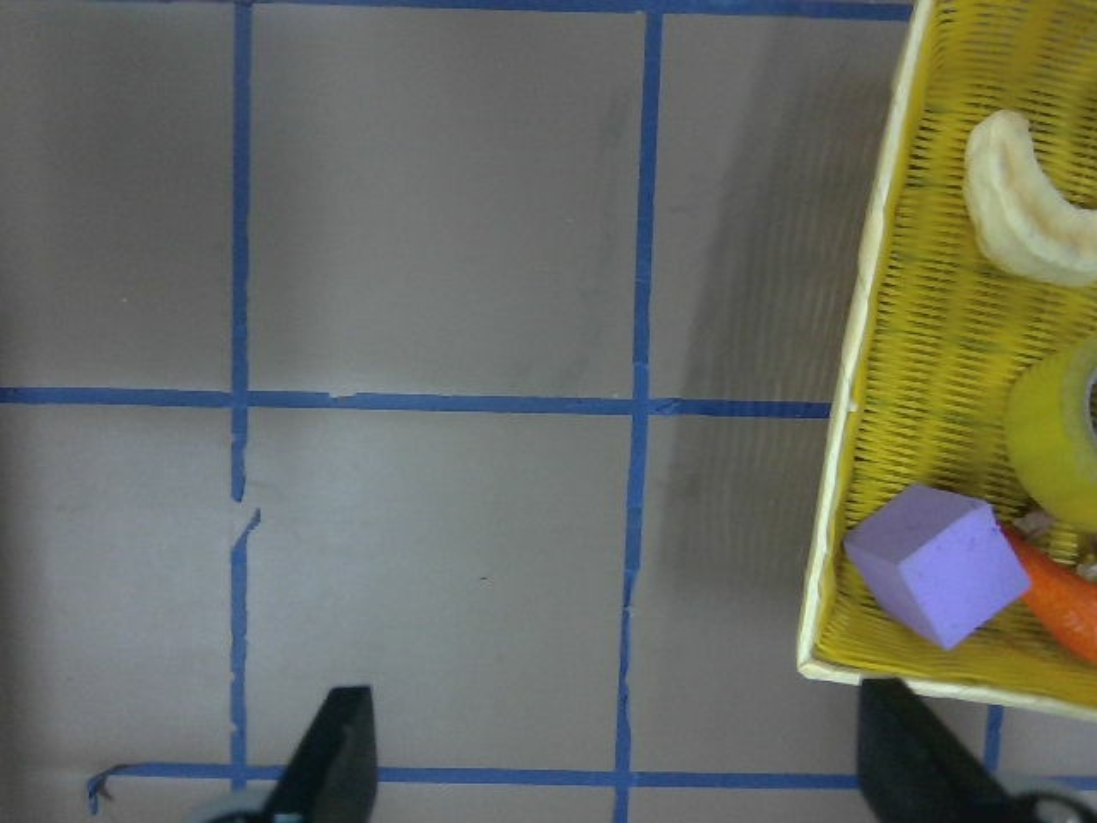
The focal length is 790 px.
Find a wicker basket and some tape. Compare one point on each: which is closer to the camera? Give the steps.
Wicker basket: pixel (943, 333), depth ≈ 48.1 cm
Tape: pixel (1049, 412), depth ≈ 43.0 cm
Depths: 43.0 < 48.1
Answer: tape
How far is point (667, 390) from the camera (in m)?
0.486
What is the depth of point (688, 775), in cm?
50.6
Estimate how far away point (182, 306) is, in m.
0.478
